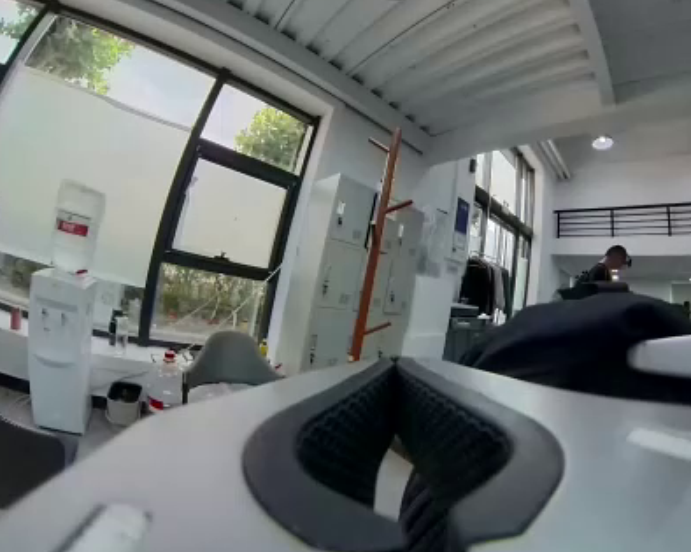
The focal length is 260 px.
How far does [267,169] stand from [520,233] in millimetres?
5600

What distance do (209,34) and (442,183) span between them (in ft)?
9.589

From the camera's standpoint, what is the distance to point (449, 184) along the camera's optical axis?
10.378 feet

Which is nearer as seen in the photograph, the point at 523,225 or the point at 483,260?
the point at 483,260

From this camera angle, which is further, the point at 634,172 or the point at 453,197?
the point at 634,172

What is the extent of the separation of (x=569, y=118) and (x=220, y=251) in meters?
3.066

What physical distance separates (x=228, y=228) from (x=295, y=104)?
1.267m

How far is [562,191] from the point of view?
5.690m

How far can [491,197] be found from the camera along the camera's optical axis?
4290mm

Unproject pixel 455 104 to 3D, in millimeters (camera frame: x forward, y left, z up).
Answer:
(2060, -1019, 1660)

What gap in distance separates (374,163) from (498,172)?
3611mm

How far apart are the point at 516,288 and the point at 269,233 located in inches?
215.21

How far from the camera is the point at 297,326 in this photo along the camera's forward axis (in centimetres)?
182.0

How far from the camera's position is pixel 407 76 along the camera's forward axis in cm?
184.6

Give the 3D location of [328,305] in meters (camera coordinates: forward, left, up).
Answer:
(1.795, 0.112, -0.199)

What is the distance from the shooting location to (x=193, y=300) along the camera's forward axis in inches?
80.11

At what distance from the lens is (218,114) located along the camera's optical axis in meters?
1.875

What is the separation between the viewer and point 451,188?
319.8 cm

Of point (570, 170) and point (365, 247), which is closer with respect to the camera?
point (365, 247)

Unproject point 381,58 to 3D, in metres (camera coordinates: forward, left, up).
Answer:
(1.716, -0.227, 1.775)

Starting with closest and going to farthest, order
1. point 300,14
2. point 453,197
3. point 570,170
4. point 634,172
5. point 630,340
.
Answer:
point 630,340 → point 300,14 → point 453,197 → point 634,172 → point 570,170

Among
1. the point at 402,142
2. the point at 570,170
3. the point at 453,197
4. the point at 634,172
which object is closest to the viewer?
the point at 402,142

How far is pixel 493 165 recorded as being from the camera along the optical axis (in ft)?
14.174
